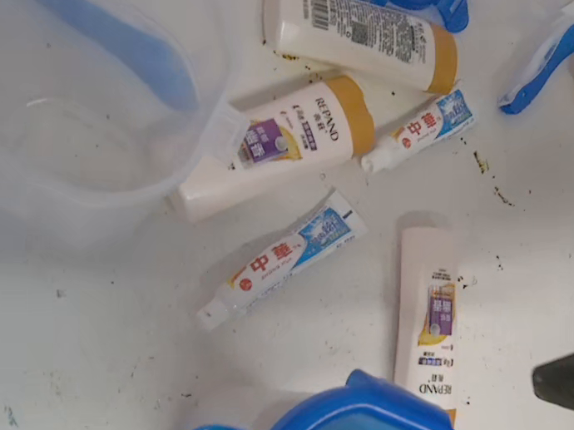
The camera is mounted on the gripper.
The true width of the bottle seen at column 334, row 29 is 3.8 cm.
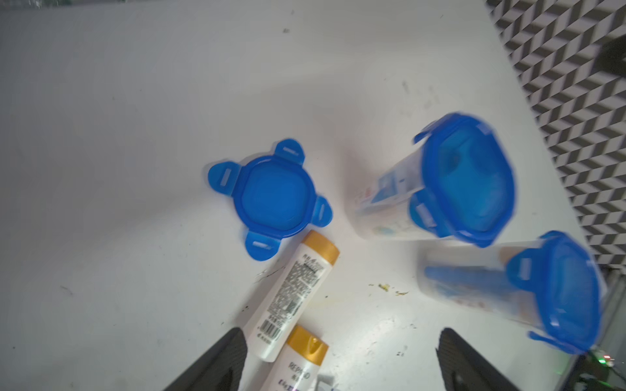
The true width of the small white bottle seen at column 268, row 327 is 3.7 cm.
